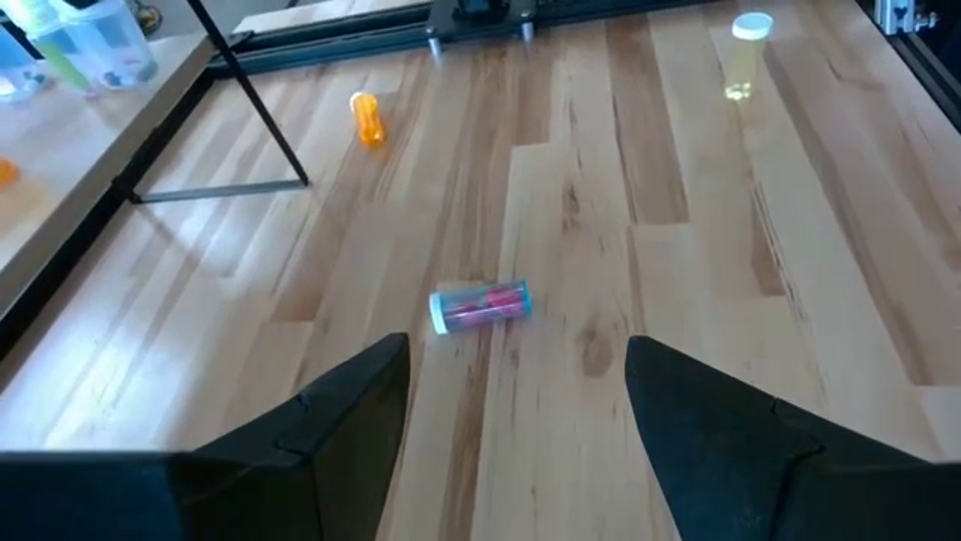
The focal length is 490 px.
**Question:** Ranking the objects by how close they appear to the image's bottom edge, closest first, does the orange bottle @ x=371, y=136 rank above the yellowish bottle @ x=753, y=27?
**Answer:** yes

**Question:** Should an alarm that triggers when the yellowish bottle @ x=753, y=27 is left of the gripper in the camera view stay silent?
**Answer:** yes

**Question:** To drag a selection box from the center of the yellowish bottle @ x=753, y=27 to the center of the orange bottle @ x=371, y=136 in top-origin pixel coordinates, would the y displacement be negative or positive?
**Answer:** positive

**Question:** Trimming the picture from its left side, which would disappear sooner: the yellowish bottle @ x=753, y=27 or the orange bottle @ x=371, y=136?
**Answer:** the orange bottle

